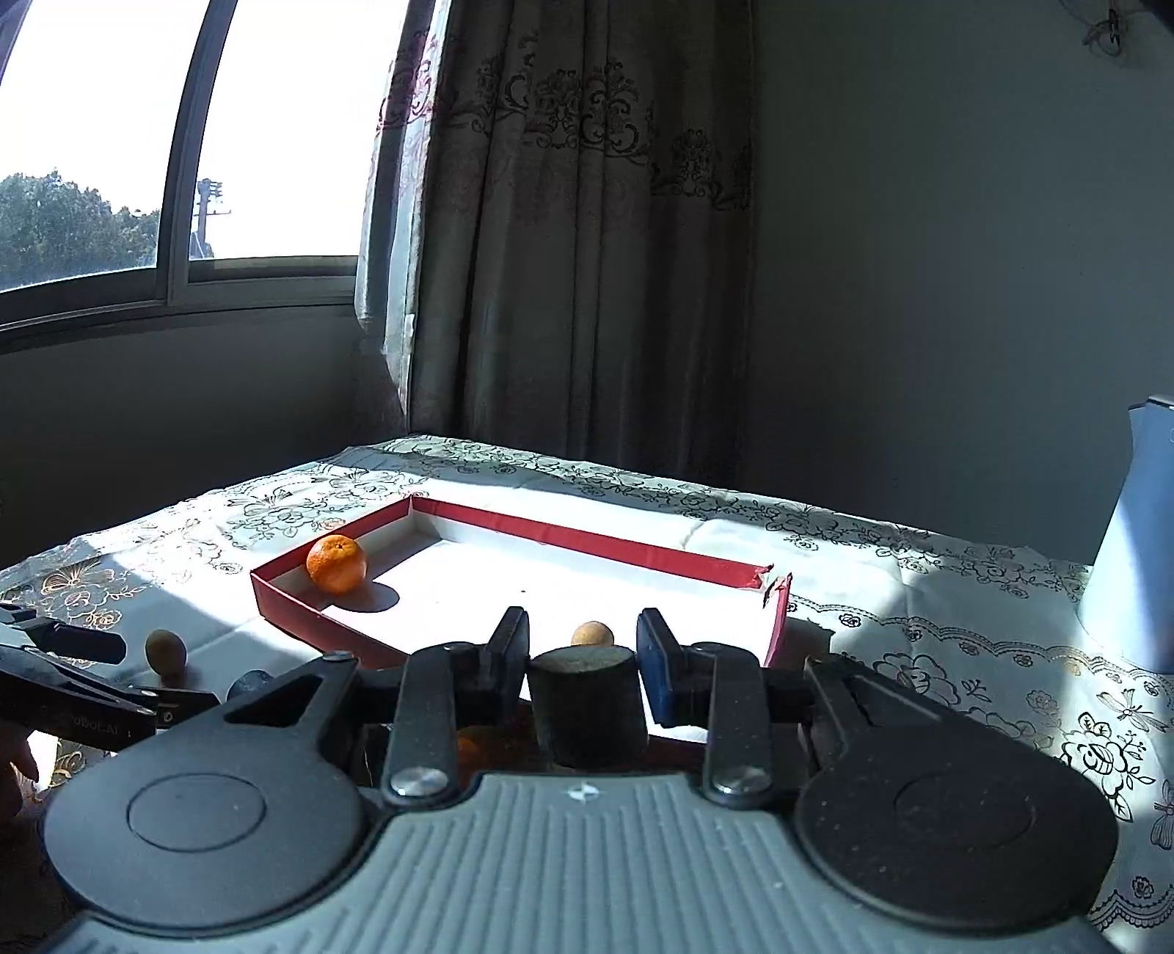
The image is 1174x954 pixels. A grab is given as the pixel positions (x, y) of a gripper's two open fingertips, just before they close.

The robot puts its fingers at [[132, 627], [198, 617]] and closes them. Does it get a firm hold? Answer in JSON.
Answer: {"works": false, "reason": "misses"}

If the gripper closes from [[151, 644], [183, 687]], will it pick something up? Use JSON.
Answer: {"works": true}

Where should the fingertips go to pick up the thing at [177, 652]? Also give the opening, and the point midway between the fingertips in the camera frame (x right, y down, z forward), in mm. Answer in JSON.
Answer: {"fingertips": [[131, 667], [209, 653]], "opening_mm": 57, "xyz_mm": [-250, 104, 252]}

